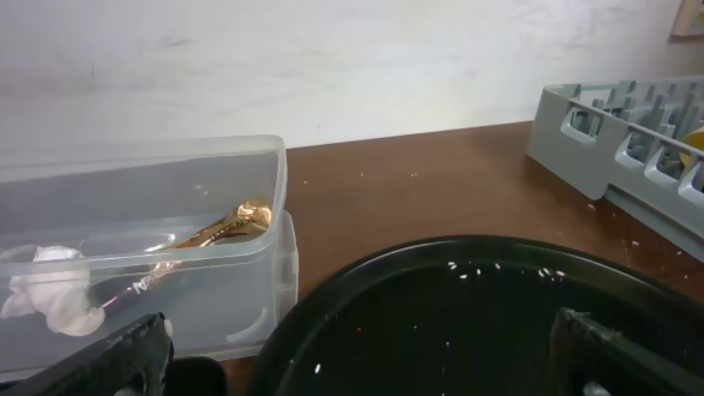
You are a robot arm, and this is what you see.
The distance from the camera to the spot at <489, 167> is 56.8 cm.
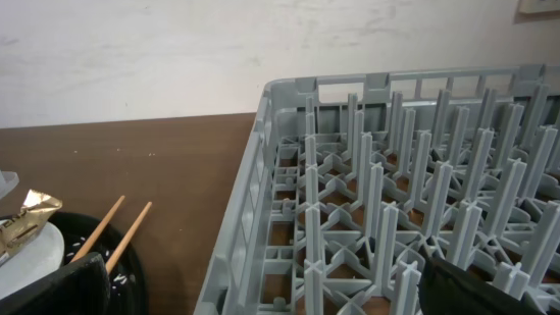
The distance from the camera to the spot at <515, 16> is 54.0 cm.
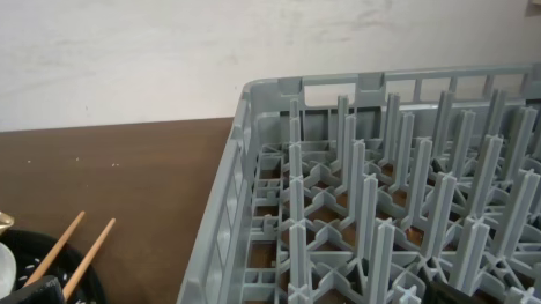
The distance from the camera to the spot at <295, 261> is 25.1 cm.
